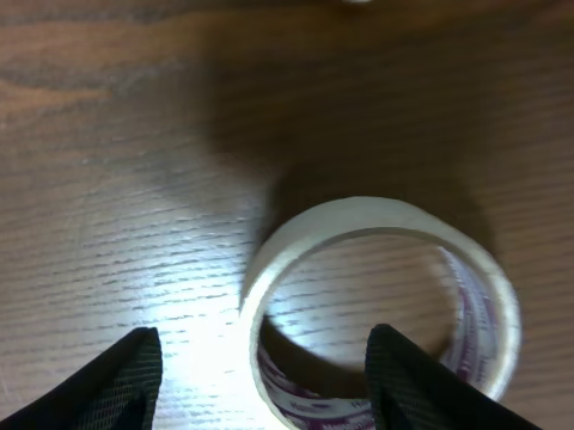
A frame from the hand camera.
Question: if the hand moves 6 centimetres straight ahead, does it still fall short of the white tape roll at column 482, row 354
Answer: nope

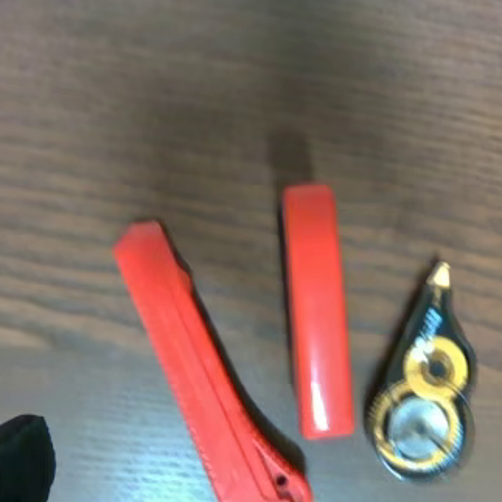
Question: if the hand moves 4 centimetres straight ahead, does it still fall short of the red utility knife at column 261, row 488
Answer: yep

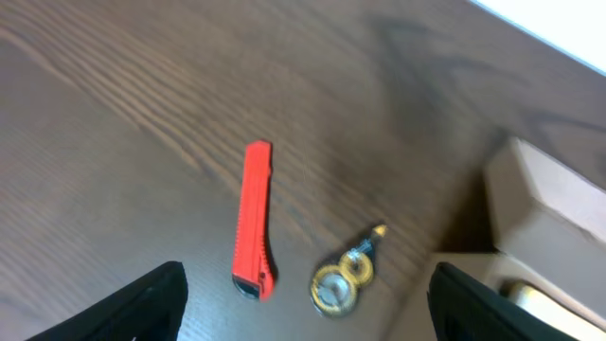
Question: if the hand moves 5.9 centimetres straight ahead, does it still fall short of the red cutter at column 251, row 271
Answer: yep

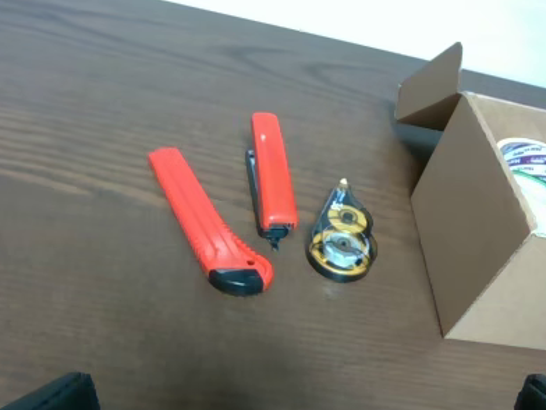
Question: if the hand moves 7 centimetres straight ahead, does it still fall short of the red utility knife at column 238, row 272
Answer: yep

